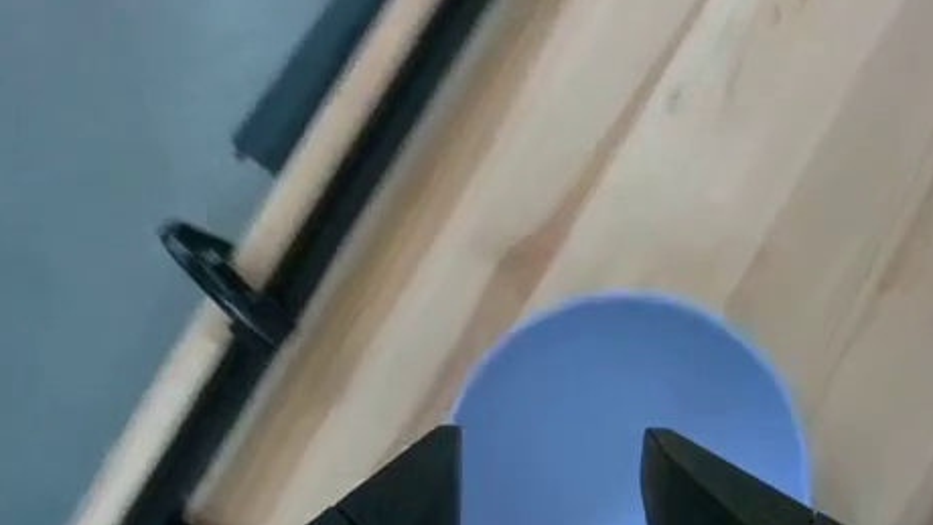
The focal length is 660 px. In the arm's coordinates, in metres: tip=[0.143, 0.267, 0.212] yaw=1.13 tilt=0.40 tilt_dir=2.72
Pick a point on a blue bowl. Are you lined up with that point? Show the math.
Blue bowl: at (623, 363)
Going straight down, the gripper lands at: (531, 407)
Error right in the image ≈ 0.042 m
Error up in the image ≈ 0.020 m
Image right, in the arm's axes = (cos(yaw), sin(yaw)) = (cos(1.13), sin(1.13)) = (0.427, 0.904)
Image up, in the arm's axes = (-sin(yaw), cos(yaw)) = (-0.904, 0.427)
Move = error right × image right + error up × image up = 0.042 × (0.427, 0.904) + 0.020 × (-0.904, 0.427) = (0.000, 0.047) m
Goal = tip + move = (0.143, 0.267) + (0.000, 0.047) = (0.143, 0.314) m
Distance to move = √(0.000² + 0.047²) = 0.047 m
Lined up (within 0.02 m)? 0.047 ≥ 0.02, so no
